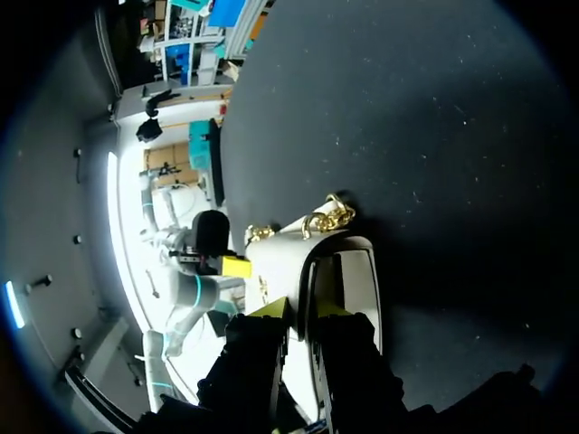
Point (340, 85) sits 111 millimeters from the camera.
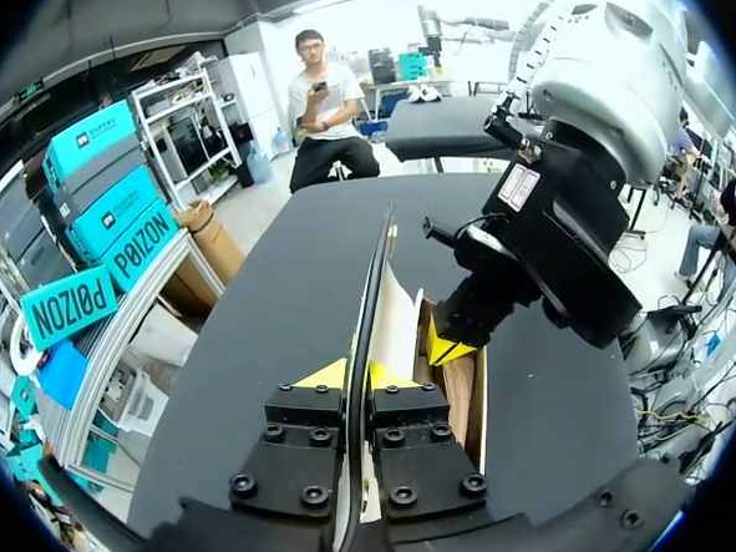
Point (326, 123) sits 1431 millimeters from the camera.
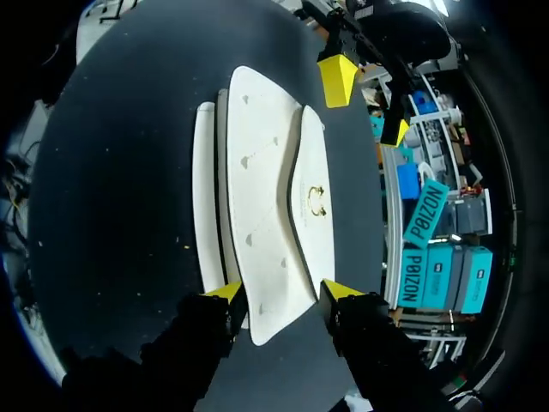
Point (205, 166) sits 145 millimeters from the camera.
